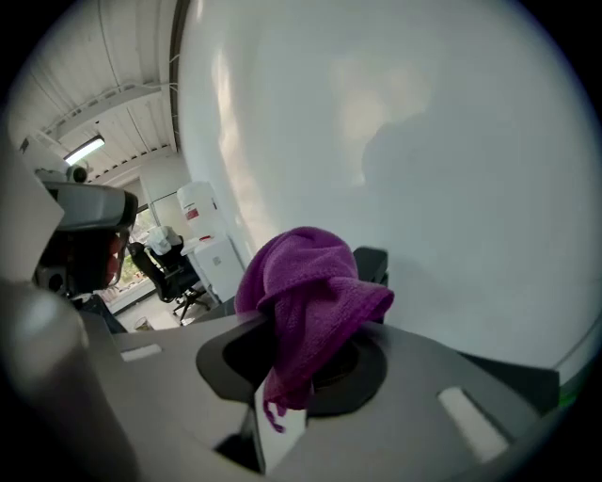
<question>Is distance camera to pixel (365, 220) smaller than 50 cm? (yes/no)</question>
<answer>Yes.</answer>
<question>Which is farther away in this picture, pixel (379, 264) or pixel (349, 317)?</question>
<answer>pixel (379, 264)</answer>
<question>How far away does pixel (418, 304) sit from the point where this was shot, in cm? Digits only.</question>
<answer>17.9</answer>
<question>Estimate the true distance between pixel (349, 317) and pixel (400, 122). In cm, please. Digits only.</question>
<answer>18.7</answer>
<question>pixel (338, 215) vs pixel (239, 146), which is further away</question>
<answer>pixel (239, 146)</answer>
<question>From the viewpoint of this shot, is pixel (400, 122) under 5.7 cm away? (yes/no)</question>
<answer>No.</answer>
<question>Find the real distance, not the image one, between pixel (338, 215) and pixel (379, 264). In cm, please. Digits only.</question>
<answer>11.1</answer>
